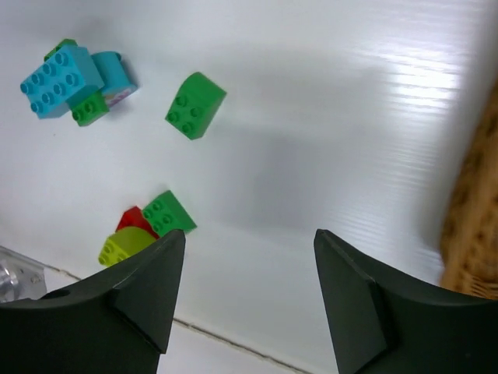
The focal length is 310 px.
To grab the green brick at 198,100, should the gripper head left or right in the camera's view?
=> left
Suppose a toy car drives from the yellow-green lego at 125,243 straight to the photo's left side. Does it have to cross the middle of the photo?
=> no
